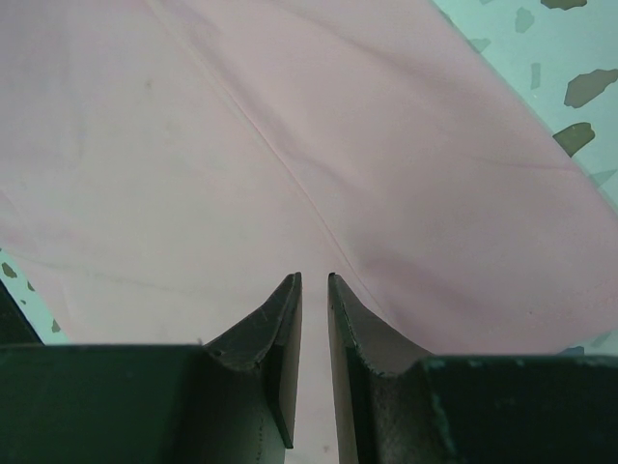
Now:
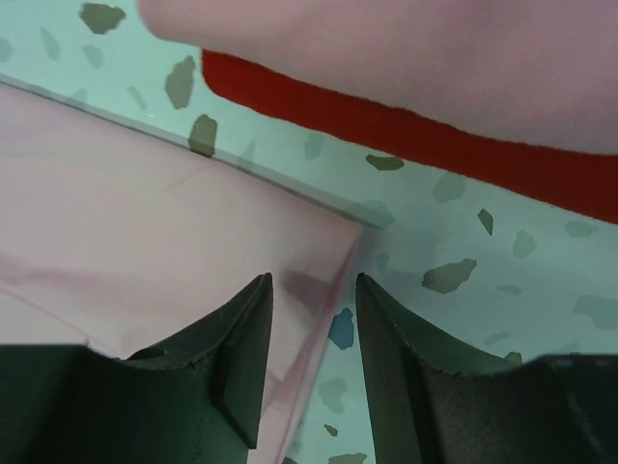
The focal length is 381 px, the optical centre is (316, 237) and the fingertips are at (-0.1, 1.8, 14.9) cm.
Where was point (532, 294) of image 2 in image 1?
out of view
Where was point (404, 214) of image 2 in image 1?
out of view
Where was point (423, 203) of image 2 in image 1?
out of view
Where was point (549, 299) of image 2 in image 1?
out of view
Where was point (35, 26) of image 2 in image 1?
out of view
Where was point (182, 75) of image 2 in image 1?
[595, 82]
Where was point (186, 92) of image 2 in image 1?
[587, 97]
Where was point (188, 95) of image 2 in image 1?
[587, 100]
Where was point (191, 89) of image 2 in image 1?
[594, 97]
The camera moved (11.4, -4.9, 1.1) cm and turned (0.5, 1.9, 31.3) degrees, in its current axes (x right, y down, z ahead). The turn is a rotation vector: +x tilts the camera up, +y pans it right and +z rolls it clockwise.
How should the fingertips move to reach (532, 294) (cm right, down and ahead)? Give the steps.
Match in image 1: out of view, so can't triangulate
Estimated depth ~ 15.1 cm
Right of the camera = (x - centre x) * depth / focal length = (532 - 316) * 15.1 / 381 = 8.6 cm
Down from the camera = (y - centre y) * depth / focal length = (294 - 237) * 15.1 / 381 = 2.3 cm
Offset = (right, down, depth) - fingertips = (8.6, 2.3, 15.1) - (-0.1, 1.8, 14.9) = (8.7, 0.5, 0.2) cm
Between the fingers? no
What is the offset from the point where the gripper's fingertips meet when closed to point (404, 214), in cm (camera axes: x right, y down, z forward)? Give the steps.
Match in image 1: out of view, so can't triangulate
Estimated depth ~ 15.1 cm
Right of the camera = (x - centre x) * depth / focal length = (404 - 316) * 15.1 / 381 = 3.5 cm
Down from the camera = (y - centre y) * depth / focal length = (214 - 237) * 15.1 / 381 = -0.9 cm
Offset = (right, down, depth) - fingertips = (3.5, -0.9, 15.1) - (-0.1, 1.8, 14.9) = (3.6, -2.7, 0.2) cm
Between the fingers? no
